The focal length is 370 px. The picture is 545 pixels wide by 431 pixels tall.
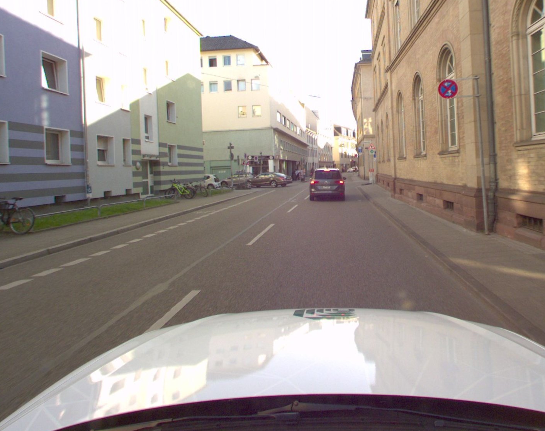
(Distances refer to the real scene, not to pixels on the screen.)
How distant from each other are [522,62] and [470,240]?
342cm

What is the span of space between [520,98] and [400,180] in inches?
356

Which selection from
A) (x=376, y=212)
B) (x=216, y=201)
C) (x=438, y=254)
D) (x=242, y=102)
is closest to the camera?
(x=438, y=254)

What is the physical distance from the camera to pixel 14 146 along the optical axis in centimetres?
1327

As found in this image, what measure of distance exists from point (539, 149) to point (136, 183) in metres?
18.8

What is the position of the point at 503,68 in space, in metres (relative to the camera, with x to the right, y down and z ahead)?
(4.57, -2.84, 6.60)

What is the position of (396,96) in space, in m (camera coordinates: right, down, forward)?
(5.43, -5.14, 15.40)

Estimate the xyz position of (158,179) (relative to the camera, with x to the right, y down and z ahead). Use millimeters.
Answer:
(-6621, -2199, 23153)

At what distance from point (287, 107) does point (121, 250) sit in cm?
4757

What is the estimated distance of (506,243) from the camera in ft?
20.8

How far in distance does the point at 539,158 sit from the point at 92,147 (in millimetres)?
16763

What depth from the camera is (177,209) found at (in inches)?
659

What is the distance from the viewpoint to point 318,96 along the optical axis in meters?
35.8

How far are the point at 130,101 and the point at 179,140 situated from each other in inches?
235

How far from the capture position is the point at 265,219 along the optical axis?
11.7 meters

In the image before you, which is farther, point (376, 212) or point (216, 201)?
point (216, 201)

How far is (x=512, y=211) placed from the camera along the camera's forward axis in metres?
6.68

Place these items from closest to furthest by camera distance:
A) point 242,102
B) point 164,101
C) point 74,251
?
point 74,251 → point 164,101 → point 242,102

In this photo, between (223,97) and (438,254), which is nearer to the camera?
(438,254)

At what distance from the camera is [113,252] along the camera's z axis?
828 centimetres

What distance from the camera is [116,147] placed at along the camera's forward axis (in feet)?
61.6

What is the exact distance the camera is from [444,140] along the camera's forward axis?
987 cm

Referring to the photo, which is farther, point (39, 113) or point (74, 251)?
point (39, 113)
